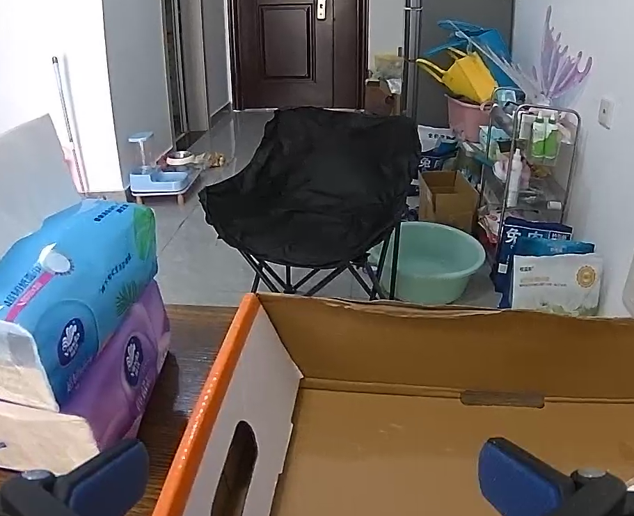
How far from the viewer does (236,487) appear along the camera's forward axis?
22.4cm

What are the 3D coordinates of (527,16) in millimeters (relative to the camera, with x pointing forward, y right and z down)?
(2230, 1027, -1217)

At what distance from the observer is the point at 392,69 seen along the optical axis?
4110 mm

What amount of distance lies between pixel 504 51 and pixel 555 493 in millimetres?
2433

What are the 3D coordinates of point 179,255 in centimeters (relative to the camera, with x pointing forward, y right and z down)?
(216.2, -58.3, -1.5)

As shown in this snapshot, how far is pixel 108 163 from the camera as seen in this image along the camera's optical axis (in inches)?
100.35

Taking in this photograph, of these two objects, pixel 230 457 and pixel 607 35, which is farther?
pixel 607 35

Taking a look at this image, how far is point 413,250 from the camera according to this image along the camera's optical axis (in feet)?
6.20

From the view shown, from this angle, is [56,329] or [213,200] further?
[213,200]

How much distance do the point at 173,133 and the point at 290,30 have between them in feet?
5.39

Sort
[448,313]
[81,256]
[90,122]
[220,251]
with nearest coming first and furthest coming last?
[81,256]
[448,313]
[220,251]
[90,122]

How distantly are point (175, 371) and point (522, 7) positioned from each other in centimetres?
263.7

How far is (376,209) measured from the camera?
1.42m

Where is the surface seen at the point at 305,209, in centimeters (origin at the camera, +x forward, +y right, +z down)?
(151.8, -3.2, -14.0)

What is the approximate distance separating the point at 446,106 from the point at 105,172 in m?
1.83

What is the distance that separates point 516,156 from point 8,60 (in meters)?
2.48

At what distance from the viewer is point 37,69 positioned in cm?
229.4

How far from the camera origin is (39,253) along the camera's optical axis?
240mm

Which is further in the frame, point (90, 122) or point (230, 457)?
point (90, 122)

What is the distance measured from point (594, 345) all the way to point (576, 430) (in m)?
0.06

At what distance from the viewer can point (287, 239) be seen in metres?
1.37

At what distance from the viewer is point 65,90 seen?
7.610 feet

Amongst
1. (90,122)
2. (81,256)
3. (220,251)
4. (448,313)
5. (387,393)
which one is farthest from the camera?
(90,122)
